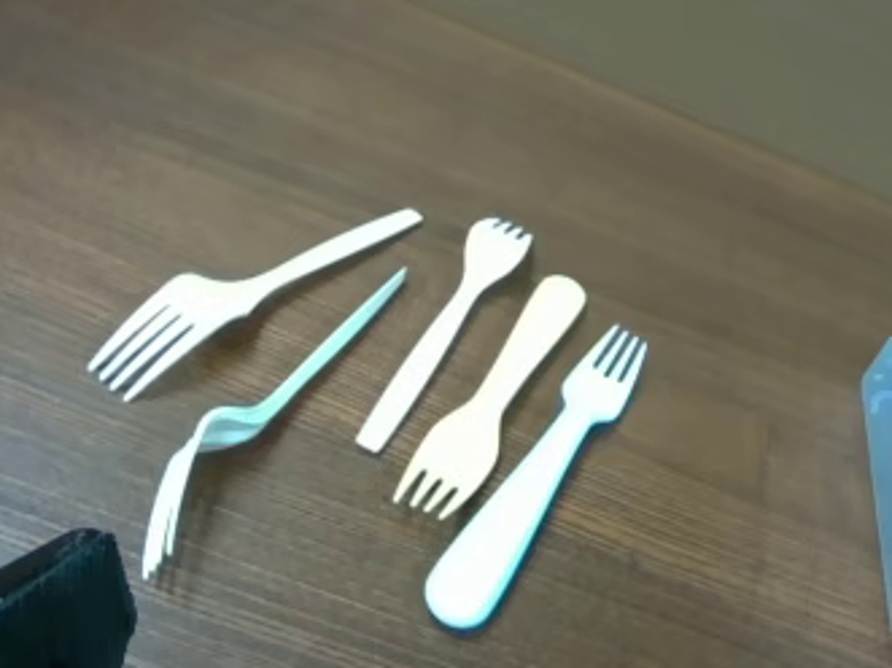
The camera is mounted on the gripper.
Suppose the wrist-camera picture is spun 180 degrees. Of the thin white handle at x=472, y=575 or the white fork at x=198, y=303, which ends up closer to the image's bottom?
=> the white fork
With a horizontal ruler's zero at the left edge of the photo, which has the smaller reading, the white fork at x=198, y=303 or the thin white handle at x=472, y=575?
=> the white fork
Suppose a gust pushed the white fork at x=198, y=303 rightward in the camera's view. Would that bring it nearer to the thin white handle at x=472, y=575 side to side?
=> yes
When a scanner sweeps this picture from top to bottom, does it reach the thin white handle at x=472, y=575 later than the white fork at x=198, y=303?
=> yes
